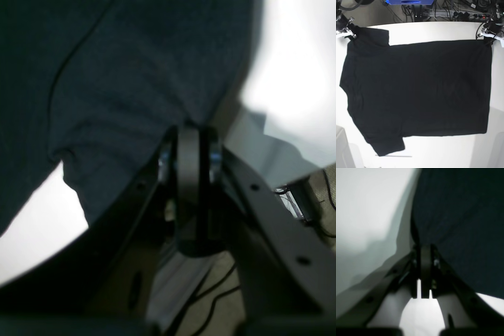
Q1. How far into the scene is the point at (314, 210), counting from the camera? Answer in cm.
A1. About 76.2 cm from the camera.

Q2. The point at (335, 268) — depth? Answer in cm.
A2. I'd say 5.1 cm.

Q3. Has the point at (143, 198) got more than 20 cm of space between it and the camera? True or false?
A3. False.

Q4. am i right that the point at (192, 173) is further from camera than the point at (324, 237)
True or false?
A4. False.

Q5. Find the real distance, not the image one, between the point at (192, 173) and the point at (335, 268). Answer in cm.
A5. Approximately 5.4 cm.

